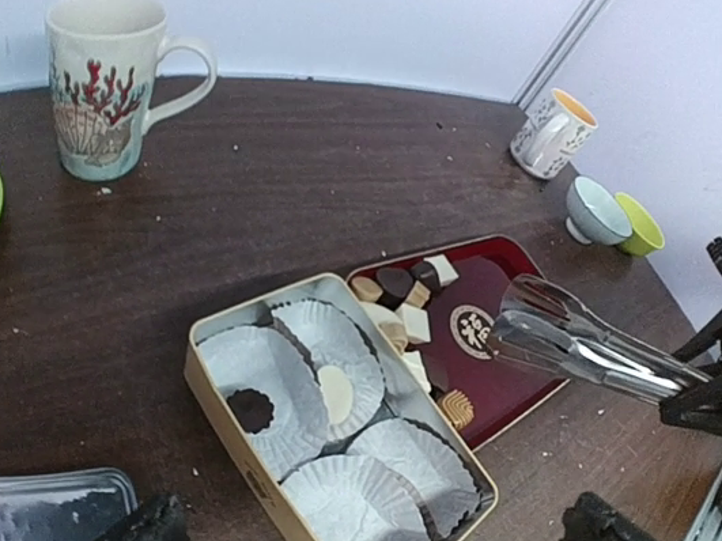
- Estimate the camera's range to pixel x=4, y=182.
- 30.1 cm
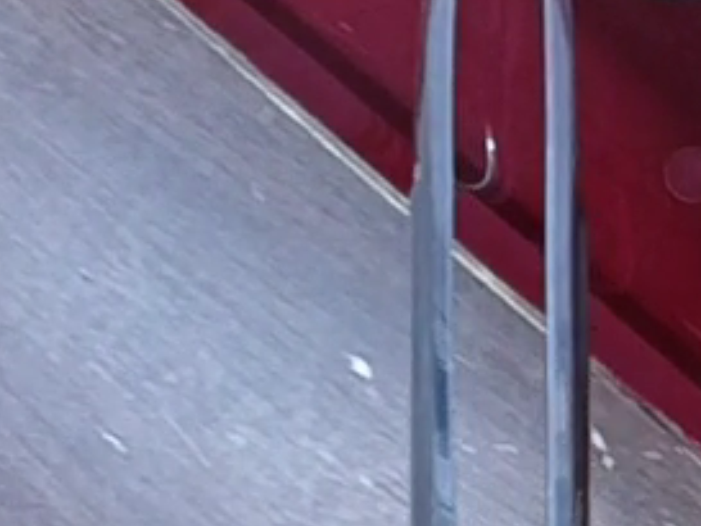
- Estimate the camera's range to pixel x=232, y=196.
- 17.9 cm
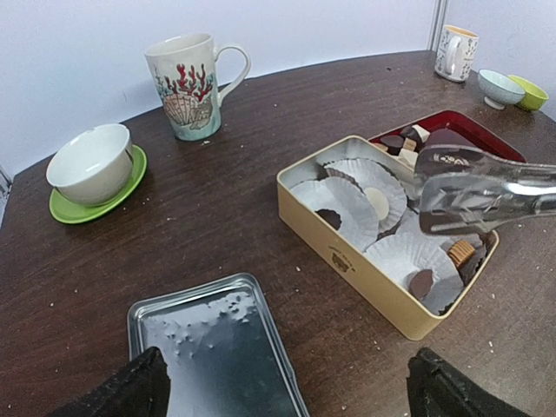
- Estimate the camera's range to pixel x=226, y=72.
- 53.1 cm
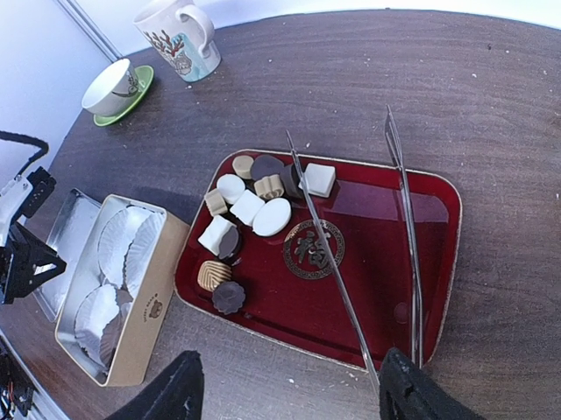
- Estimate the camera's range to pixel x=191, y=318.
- 26.7 cm
